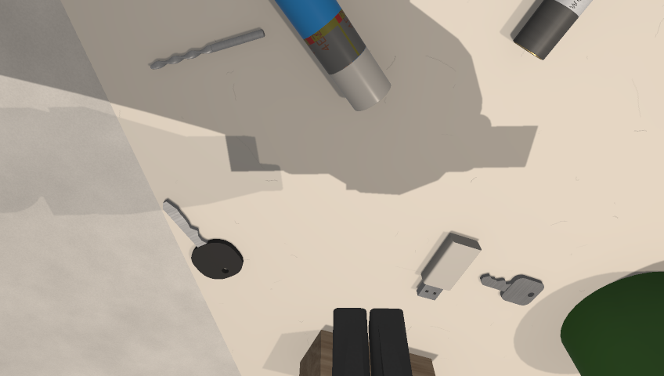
1. Between the key located at (515,287) and the battery located at (338,49), which lies closer to the gripper fingers?
battery
2. Pixel (582,118) sits on which side of the fingers, left or right?
right
3. Left or right: which way must the jaws travel to line up with the plug?
right
4. tool tip to the key located at (206,251), distance please
I need it in centimeters.
11.7
